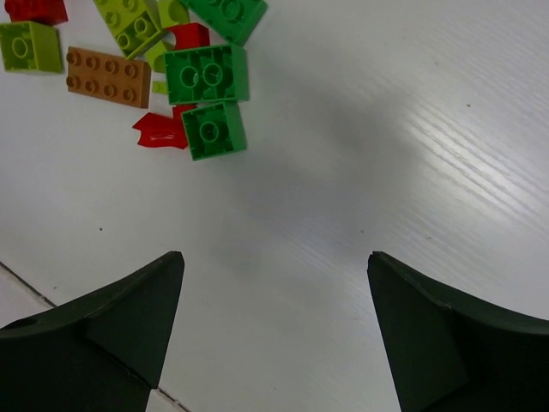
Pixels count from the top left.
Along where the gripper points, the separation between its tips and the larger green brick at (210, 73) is 11.9cm.
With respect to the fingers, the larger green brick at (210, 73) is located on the left.
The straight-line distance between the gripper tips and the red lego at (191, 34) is 15.1cm.
